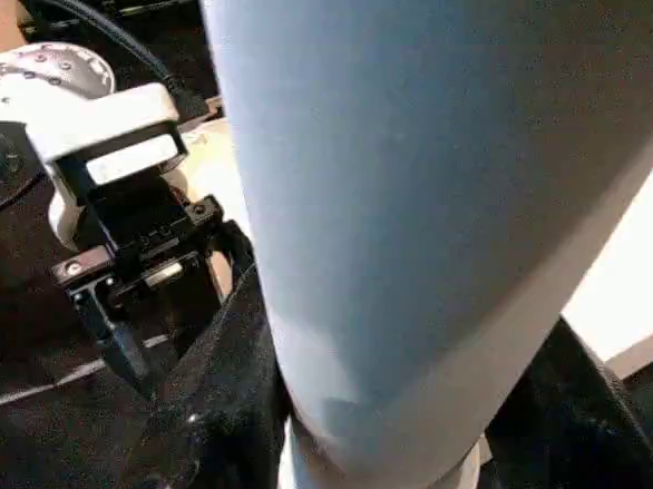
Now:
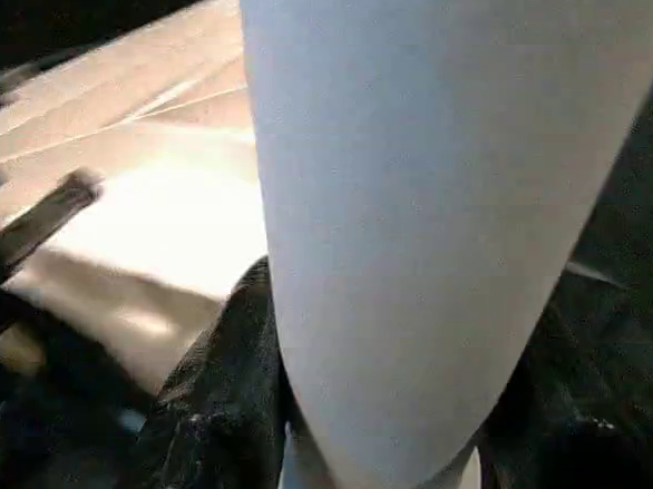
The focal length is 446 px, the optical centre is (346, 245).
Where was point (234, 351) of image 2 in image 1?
on the gripper
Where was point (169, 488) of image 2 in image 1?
on the gripper
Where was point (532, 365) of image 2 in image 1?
on the gripper
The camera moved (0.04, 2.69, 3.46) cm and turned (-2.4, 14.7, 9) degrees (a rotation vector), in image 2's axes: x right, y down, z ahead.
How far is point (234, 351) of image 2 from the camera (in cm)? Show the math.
In image 1: it moves with the camera, so can't triangulate
Depth by eye ≈ 6.8 cm
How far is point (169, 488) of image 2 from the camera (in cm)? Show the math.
In image 1: it moves with the camera, so can't triangulate
Depth by eye ≈ 5.2 cm
